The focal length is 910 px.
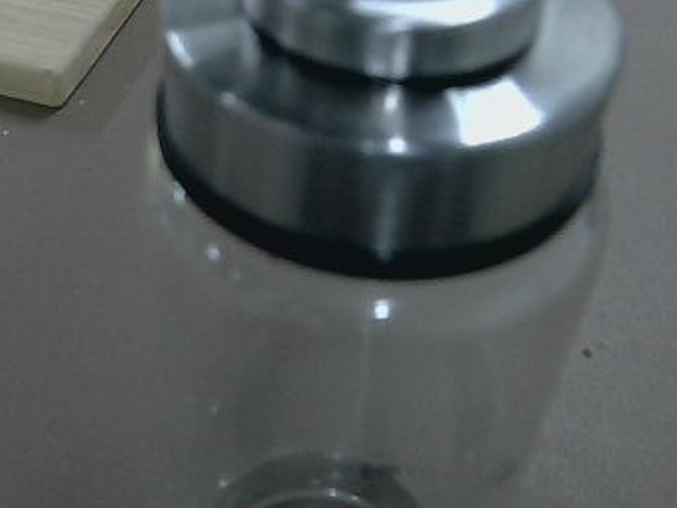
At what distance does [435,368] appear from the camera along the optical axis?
10.5 cm

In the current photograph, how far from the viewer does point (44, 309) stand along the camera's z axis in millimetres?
269

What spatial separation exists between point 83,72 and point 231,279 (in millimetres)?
265

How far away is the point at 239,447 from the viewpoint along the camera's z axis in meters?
0.124

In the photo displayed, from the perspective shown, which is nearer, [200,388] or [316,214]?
[316,214]

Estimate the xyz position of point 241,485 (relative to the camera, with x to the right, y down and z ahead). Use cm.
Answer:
(-1.4, 3.2, 13.1)

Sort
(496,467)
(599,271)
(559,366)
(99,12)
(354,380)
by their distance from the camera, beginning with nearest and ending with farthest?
(354,380)
(496,467)
(559,366)
(599,271)
(99,12)

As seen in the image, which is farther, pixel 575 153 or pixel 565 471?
pixel 565 471

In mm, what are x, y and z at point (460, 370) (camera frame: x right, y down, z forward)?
(14, 13, 107)

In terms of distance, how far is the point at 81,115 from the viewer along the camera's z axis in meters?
0.329

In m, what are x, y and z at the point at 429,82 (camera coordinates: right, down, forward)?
(0.009, -0.016, 0.087)

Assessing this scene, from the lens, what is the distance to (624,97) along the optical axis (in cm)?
36.2

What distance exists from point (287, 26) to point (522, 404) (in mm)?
195

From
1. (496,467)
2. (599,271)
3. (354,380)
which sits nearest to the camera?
(354,380)

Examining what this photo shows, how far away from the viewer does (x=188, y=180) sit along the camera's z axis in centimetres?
9.7

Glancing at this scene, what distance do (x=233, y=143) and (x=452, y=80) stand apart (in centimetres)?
2.2

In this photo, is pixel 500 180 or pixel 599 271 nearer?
pixel 500 180

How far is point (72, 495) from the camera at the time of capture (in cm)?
23.2

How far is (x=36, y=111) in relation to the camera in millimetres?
329

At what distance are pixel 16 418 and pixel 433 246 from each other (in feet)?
0.614

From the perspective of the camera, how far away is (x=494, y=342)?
10.6cm

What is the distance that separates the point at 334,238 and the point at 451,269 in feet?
0.040

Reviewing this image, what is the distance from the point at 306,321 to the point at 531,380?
0.182m
